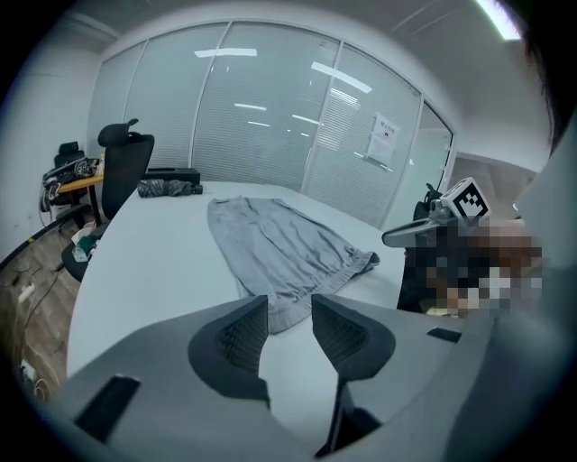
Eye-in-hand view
Operator: camera to the spot at pixel column 224, row 295 distance pls
(Unit: inches) A rough figure will do. Reply in plain English.
Robot: In this image, the depth of the spot at pixel column 224, row 295 is roughly 7 inches.
Operator: Point to the pants. Don't guess: give 'skip' if it isn't shown.
Robot: column 279, row 249
